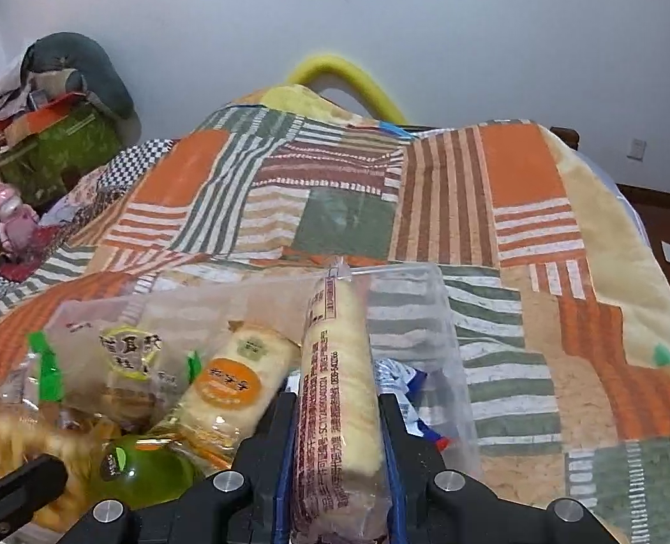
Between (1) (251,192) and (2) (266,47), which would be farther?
(2) (266,47)

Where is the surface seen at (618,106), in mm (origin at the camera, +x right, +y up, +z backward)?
(1099, 682, -1152)

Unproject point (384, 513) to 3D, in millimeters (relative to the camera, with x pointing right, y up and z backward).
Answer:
(12, -55, -78)

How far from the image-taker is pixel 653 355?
25.3cm

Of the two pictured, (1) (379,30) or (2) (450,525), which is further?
(1) (379,30)

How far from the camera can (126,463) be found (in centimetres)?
13.0

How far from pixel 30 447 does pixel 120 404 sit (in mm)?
55

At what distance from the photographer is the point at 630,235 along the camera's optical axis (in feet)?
1.162

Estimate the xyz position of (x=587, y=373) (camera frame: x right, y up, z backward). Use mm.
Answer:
(153, -57, -197)

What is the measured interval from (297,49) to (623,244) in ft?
4.276

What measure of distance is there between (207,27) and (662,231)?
1957 millimetres

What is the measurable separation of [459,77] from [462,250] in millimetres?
1129

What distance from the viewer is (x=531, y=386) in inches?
7.69

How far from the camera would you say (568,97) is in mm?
1198

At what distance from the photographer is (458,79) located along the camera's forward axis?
126.7 cm

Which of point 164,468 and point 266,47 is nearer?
point 164,468

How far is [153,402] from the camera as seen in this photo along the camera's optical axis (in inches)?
6.47

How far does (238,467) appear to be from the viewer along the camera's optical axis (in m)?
0.081

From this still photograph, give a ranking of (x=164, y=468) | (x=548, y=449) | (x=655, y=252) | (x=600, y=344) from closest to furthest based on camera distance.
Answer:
(x=164, y=468) → (x=548, y=449) → (x=600, y=344) → (x=655, y=252)

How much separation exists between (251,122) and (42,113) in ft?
3.720

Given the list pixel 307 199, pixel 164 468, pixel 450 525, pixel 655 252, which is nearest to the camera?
pixel 450 525

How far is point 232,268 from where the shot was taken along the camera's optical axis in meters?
0.350

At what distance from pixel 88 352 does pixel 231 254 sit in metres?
0.304
